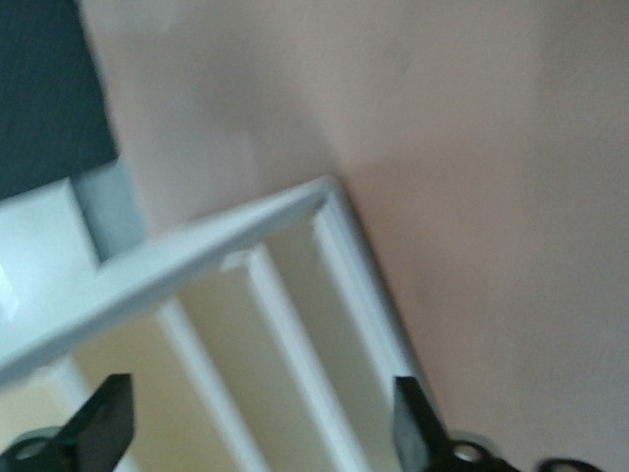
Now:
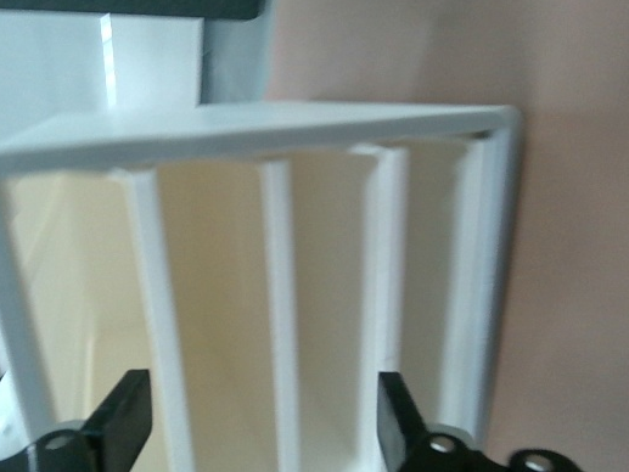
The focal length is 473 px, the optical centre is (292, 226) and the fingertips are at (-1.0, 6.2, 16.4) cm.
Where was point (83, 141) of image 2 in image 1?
out of view
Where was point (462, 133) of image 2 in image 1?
[303, 210]
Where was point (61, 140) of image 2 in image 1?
out of view
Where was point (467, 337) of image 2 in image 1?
[388, 363]
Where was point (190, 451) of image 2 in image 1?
out of view
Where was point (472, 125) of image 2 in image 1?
[307, 202]
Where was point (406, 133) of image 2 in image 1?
[262, 229]
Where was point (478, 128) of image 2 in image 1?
[312, 201]
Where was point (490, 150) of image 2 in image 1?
[329, 213]
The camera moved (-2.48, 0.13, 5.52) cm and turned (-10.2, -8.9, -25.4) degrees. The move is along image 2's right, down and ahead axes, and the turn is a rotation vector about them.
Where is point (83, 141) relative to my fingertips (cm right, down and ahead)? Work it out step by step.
Same point in image 1: out of view, so can't triangulate
Estimated depth: about 20.3 cm
Right of the camera = (x - centre x) * depth / focal length = (83 - 292) * 20.3 / 473 = -9.0 cm
Down from the camera = (y - centre y) * depth / focal length = (141 - 226) * 20.3 / 473 = -3.6 cm
From the fingertips = (right, down, depth) - fingertips = (-9.0, -3.6, 20.3) - (-1.0, 6.2, 16.4) = (-8.0, -9.8, 3.9) cm
Between the fingers? no
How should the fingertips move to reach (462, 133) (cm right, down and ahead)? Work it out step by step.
Same point in image 1: (303, 210)
Lens distortion: small
Without the rotation = (303, 210) rotated by (10.2, 8.9, 25.4) degrees = (401, 149)
Shift in x = 401 - 462 = -61 px
Pixels from centre = 401 - 292 = 109 px
Depth = (focal length * move right - pixels from centre * move ahead) / shift = (473 * (-2.48) - 109 * 5.52) / (-61) = (-1173.04 - 601.68) / (-61) = -1774.72 / (-61) = 29.1 cm
Right of the camera = (x - centre x) * depth / focal length = (462 - 292) * 29.1 / 473 = 10.5 cm
Down from the camera = (y - centre y) * depth / focal length = (133 - 226) * 29.1 / 473 = -5.7 cm
From the fingertips = (right, down, depth) - fingertips = (10.5, -5.7, 29.1) - (-1.0, 6.2, 16.4) = (11.5, -11.9, 12.7) cm
Between the fingers? no
